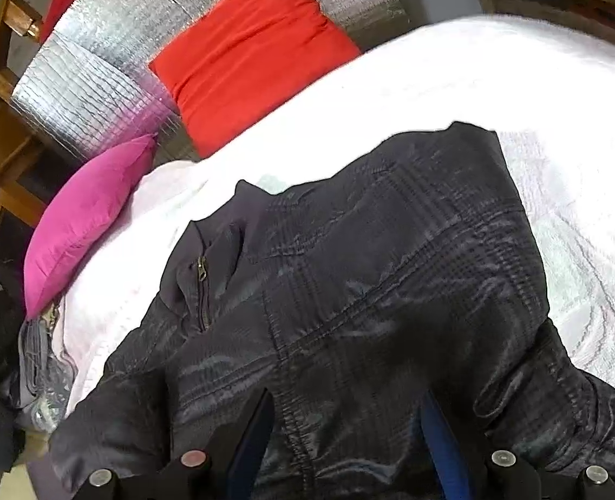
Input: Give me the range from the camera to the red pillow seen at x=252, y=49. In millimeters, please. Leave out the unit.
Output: 587
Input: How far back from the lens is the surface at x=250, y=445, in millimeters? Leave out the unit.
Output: 83
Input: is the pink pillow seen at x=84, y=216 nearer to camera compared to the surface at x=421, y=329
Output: no
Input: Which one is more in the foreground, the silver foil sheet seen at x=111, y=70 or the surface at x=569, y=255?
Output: surface at x=569, y=255
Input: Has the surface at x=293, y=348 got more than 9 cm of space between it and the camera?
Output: yes
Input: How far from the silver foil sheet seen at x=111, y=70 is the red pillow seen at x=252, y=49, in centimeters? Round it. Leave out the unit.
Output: 44
